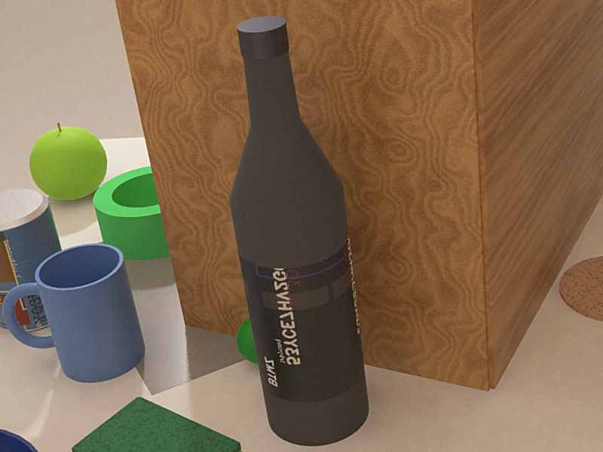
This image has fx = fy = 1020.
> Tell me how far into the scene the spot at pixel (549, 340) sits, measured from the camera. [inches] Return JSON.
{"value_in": 31.8}
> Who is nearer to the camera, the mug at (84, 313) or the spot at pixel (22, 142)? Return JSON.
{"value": "mug at (84, 313)"}
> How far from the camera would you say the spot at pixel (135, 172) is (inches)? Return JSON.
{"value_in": 41.9}
